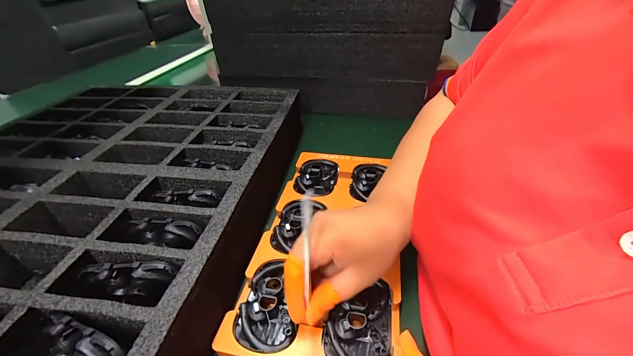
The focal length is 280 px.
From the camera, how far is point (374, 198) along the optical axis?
0.275 m

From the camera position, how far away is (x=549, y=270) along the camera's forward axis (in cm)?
13.0

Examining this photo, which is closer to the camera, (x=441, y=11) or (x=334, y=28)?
(x=441, y=11)

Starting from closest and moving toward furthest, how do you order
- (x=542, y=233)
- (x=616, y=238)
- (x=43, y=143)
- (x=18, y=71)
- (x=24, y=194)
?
(x=616, y=238), (x=542, y=233), (x=24, y=194), (x=43, y=143), (x=18, y=71)

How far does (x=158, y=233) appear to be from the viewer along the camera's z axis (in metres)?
0.266

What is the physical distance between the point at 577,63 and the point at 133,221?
1.161 ft

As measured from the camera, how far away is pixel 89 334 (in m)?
0.183

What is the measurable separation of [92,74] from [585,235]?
1679mm

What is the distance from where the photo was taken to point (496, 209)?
0.527 feet

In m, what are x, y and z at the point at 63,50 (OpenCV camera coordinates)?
(-1.001, -0.504, 1.102)

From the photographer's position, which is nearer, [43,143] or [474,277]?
[474,277]

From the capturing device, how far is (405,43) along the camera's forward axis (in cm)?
50.2

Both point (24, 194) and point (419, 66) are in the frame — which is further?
point (419, 66)

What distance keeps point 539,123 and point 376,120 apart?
0.430 metres

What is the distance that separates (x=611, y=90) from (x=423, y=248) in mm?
144

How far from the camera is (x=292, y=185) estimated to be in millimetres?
399

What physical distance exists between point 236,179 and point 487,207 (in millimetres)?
236

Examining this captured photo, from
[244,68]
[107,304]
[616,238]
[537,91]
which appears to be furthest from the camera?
[244,68]

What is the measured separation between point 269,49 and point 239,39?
68 millimetres

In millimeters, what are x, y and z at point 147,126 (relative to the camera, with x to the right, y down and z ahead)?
(-255, -78, 419)

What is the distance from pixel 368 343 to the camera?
238 millimetres

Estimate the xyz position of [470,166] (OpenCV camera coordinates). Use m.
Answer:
(0.103, -0.008, 0.186)

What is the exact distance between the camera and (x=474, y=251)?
0.538ft
